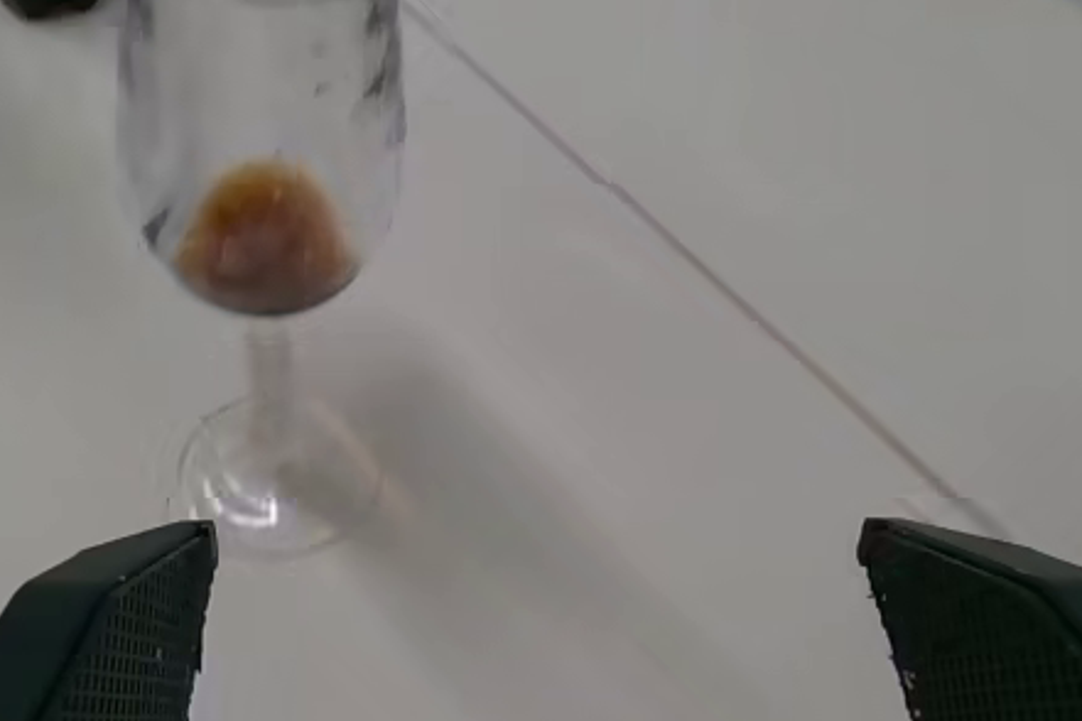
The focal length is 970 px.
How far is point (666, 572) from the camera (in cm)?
31.8
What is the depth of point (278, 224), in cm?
22.6
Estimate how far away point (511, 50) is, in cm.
50.6
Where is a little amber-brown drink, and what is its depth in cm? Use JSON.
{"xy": [258, 244], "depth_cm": 22.8}
